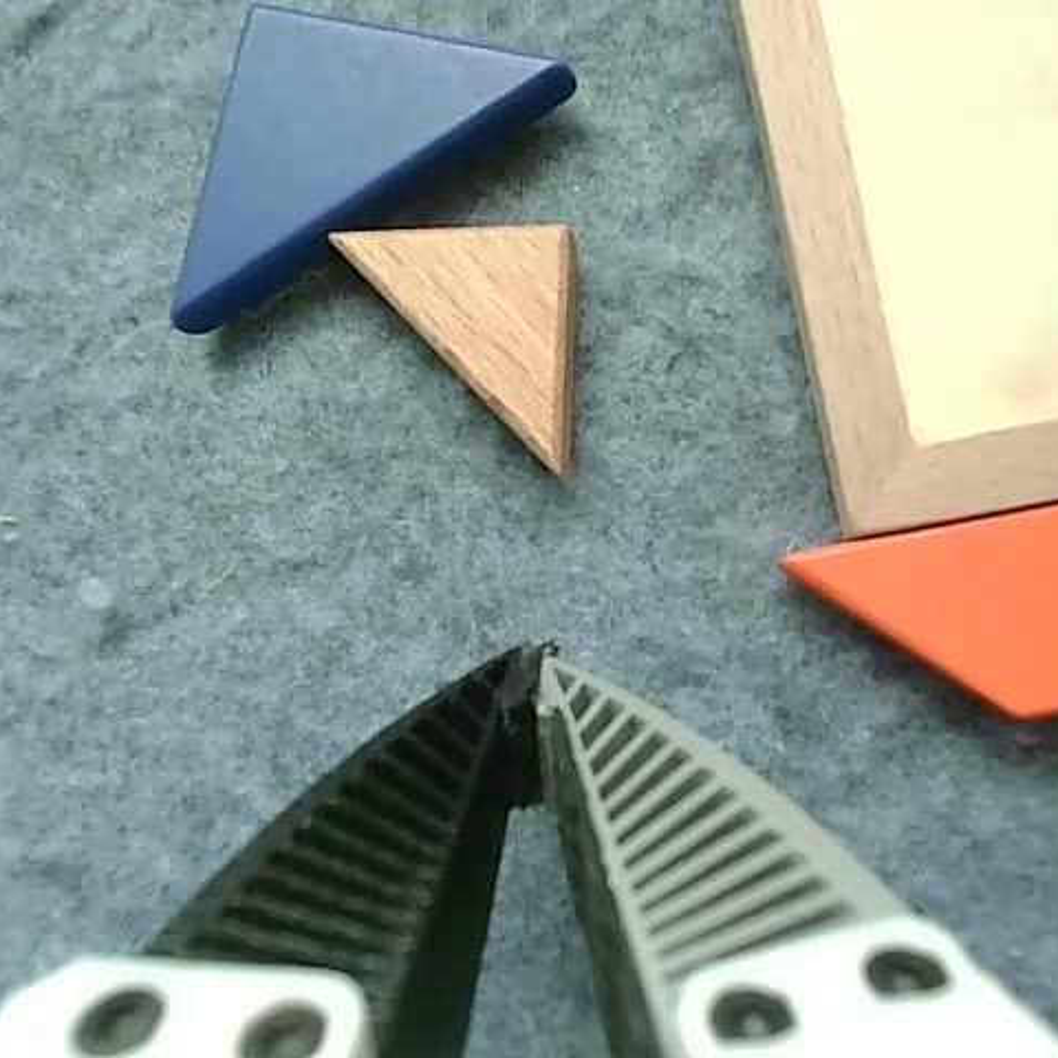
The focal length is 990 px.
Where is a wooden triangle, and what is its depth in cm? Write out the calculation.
Location: (483, 292)
Edge pixels: (445, 358), (572, 235)
Size in the image = √((572 − 445)² + (358 − 235)²) = 177 px
Actual size ≈ 2.4 cm
Depth = focal length × actual size ÷ size in the image = 990 × 2.4 ÷ 177 = 13.4 cm
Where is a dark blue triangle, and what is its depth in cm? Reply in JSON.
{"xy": [344, 115], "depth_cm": 13.7}
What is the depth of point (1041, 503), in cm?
12.3
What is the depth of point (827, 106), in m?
0.134
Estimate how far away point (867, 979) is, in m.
0.074
